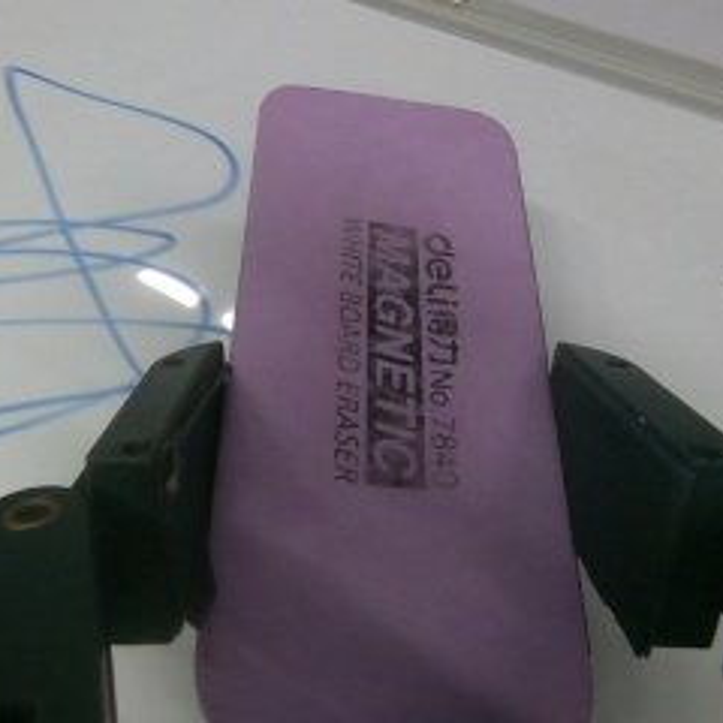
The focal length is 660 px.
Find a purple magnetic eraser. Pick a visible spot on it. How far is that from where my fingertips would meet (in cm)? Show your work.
Where the fingertips would meet: pixel (372, 411), depth: about 11.2 cm
Purple magnetic eraser: pixel (399, 613), depth: about 8.3 cm
Forward = object depth - fingertip depth = 8.3 - 11.2 = -2.9 cm
Right of the fingertips: about 0.1 cm
Down from the fingertips: about 2.3 cm
Distance = sqrt(forward^2 + right^2 + down^2) = sqrt((-2.9)^2 + 0.1^2 + 2.3^2) = 3.7 cm
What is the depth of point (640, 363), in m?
0.138
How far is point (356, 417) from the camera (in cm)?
9.4
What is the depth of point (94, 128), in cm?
17.8
